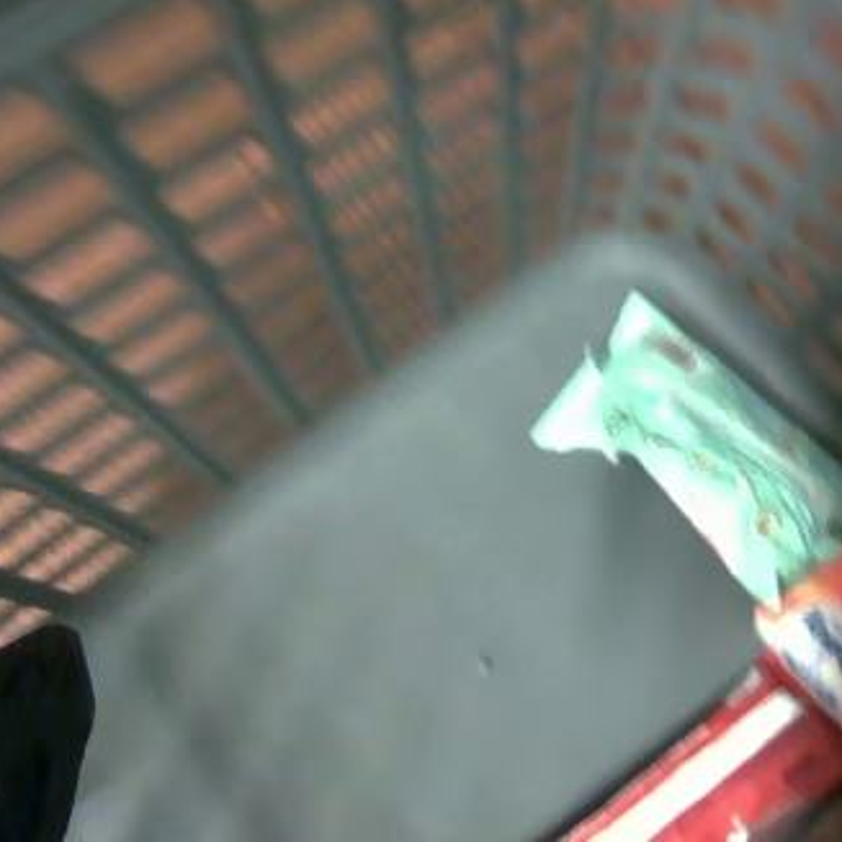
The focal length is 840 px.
The way the green packet must go, vertically in the frame, to land at the grey basket at <75, 222> is up.
To come in line with the gripper, the green packet has to travel across the image to the left.
The grey basket at <75, 222> is, relative to the gripper in this image, on the left.
Against the green packet, in depth from the camera, the grey basket at <75, 222> is closer.
